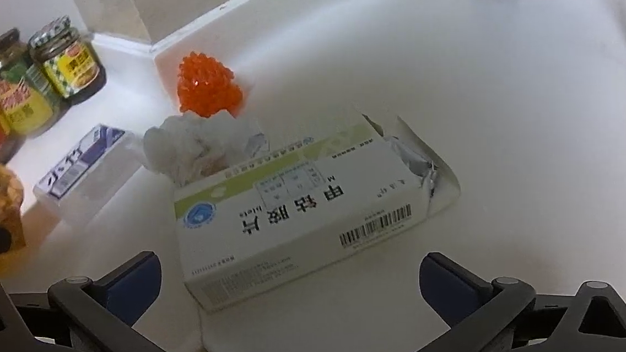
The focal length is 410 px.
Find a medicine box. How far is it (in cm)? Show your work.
Location: (292, 212)
Endpoints: (179, 247), (427, 145)
Size in the image = sqrt((427 - 179)^2 + (247 - 145)^2) = 268 px
True size ≈ 14.0 cm
Depth = focal length * true size / size in the image = 410 * 14.0 / 268 = 21.4 cm
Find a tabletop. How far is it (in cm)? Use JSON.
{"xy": [512, 107], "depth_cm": 24.4}
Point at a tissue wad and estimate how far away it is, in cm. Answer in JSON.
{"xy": [193, 146], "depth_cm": 25.3}
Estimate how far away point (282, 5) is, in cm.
40.8
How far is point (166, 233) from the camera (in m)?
0.245
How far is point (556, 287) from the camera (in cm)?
14.8
